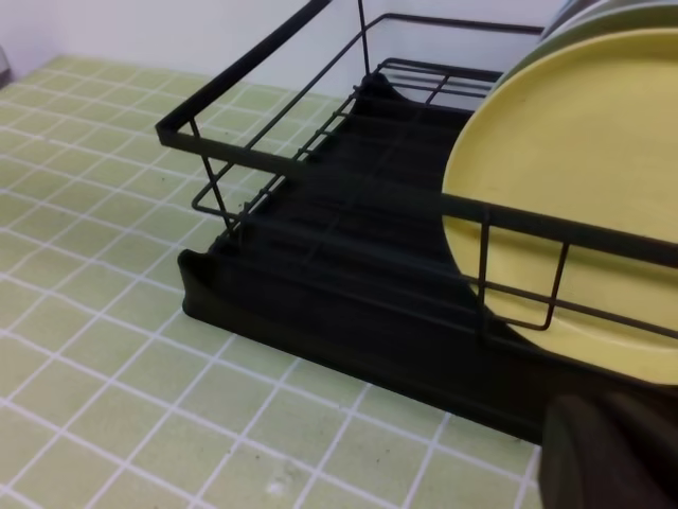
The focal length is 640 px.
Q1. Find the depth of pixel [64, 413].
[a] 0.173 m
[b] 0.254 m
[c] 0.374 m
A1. c

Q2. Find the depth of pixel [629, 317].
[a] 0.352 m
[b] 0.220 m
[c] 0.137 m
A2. a

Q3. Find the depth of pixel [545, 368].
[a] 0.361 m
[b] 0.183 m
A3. a

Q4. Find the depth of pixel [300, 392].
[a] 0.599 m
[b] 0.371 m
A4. b

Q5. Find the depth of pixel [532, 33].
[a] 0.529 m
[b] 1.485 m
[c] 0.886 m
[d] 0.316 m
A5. a

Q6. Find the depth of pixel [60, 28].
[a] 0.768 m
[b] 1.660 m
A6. a

